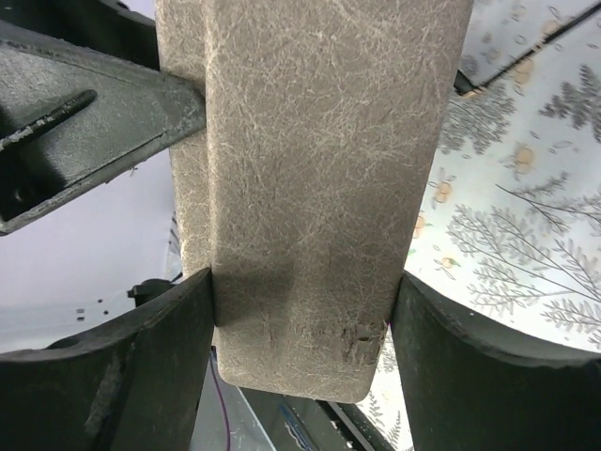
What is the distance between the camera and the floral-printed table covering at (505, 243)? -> I'd say 0.252 m.
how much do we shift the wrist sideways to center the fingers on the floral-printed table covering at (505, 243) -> 0.141 m to the right.
